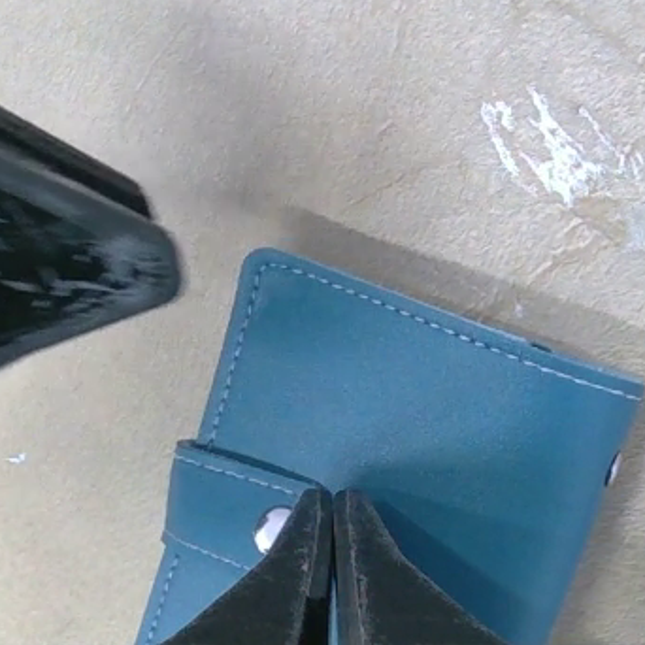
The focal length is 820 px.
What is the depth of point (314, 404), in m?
0.157
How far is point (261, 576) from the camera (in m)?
0.101
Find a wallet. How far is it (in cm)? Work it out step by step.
Pixel: (383, 398)
Edges: (189, 441), (571, 579)
Apparent span = √((571 - 189)² + (579 - 441)²) = 406 px
True span ≈ 7.9 cm
Depth = focal length × true span / apparent span = 820 × 7.9 / 406 = 16.0 cm
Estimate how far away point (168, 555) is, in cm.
17.0
